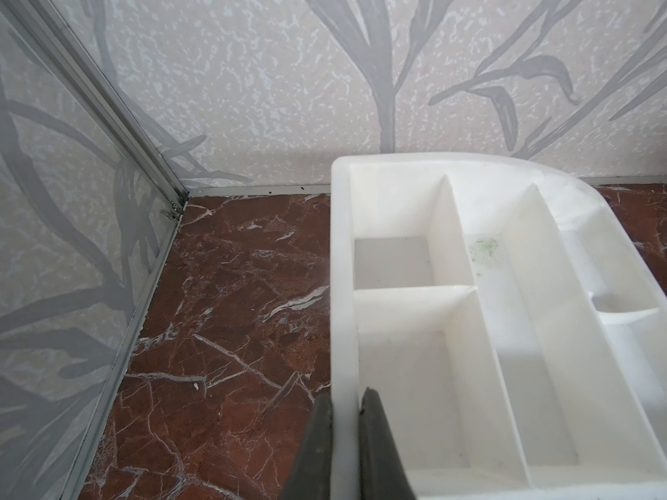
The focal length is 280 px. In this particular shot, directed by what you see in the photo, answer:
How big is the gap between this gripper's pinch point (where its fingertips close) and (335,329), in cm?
2.5

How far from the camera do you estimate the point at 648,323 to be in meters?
0.147

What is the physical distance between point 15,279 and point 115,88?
0.253 m

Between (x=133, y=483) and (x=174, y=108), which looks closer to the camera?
(x=133, y=483)

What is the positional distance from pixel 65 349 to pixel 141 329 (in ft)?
0.255

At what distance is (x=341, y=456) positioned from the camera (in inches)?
3.31

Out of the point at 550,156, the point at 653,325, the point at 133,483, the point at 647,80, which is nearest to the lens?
the point at 653,325

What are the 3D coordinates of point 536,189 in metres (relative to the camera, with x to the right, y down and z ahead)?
(0.129, -0.036, 0.170)

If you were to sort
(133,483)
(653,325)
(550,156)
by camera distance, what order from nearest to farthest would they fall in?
1. (653,325)
2. (133,483)
3. (550,156)

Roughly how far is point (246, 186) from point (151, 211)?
6.49 inches

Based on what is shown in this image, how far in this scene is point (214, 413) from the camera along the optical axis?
34.0cm

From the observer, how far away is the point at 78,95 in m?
0.376

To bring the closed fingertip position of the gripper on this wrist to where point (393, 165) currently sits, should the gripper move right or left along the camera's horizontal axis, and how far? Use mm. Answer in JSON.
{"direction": "right", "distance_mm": 30}

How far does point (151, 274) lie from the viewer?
49.7cm

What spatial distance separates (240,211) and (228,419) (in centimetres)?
29.4

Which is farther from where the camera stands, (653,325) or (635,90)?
(635,90)

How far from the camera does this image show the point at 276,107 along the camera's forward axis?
0.415 meters

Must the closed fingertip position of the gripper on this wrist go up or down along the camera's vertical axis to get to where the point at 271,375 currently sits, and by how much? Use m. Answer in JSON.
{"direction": "down", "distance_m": 0.096}

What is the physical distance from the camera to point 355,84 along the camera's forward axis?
383mm

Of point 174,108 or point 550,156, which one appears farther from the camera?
point 550,156

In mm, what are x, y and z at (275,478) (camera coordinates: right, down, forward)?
(-60, 227, 302)

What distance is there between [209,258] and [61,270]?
6.56 inches

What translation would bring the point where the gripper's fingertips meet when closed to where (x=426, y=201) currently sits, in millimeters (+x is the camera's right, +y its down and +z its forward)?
(55, -79, 84)

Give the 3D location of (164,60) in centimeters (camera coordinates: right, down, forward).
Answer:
(-21.4, -22.7, 37.0)

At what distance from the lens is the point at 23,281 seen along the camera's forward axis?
1.075 feet

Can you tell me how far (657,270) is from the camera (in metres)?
0.369

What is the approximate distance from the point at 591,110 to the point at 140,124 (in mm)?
676
